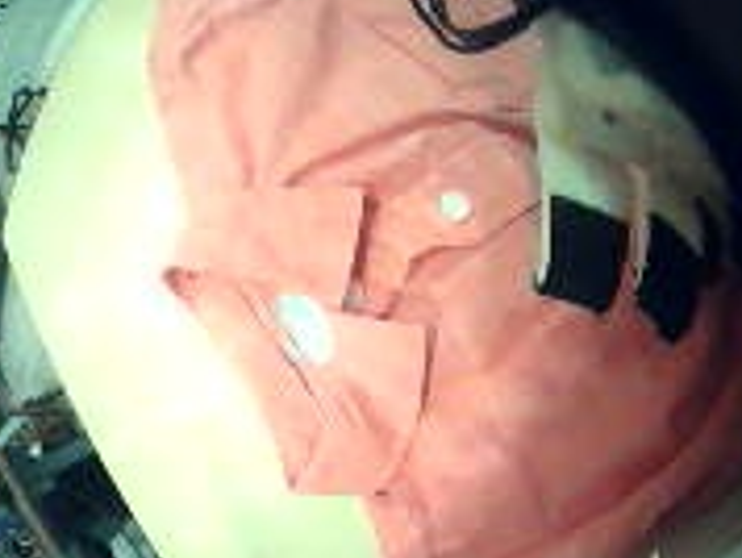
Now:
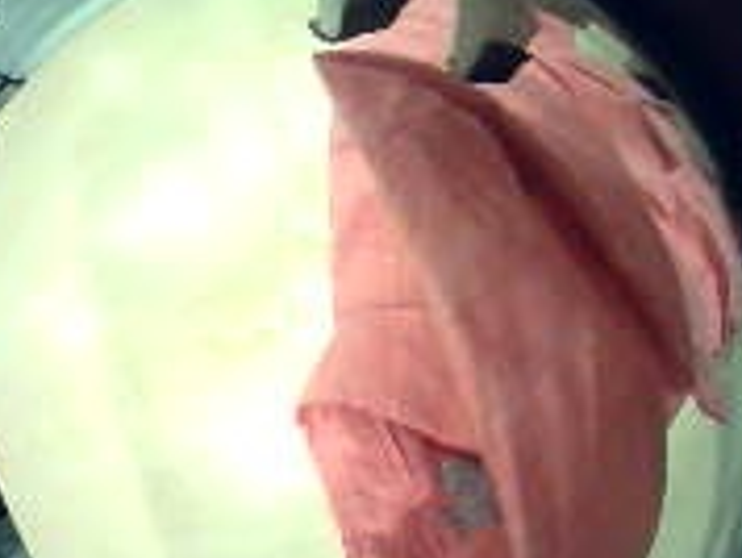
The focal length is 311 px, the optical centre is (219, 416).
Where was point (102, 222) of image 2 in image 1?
[134, 226]
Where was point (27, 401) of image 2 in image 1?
[111, 378]
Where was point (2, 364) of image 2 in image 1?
[87, 352]
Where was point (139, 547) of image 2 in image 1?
[210, 487]
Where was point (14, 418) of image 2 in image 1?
[104, 393]
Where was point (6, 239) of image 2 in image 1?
[66, 251]
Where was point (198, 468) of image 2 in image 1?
[242, 415]
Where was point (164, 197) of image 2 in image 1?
[174, 196]
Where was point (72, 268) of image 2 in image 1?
[122, 267]
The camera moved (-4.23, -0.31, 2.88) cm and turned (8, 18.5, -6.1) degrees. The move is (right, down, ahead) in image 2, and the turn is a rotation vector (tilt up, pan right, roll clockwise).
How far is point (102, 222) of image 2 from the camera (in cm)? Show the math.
Match in image 1: (134, 226)
Lens distortion: too large to triangulate
Depth by eye ≈ 16.8 cm
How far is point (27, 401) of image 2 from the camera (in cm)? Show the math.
Match in image 1: (111, 378)
Lens distortion: too large to triangulate
Depth by eye ≈ 23.5 cm
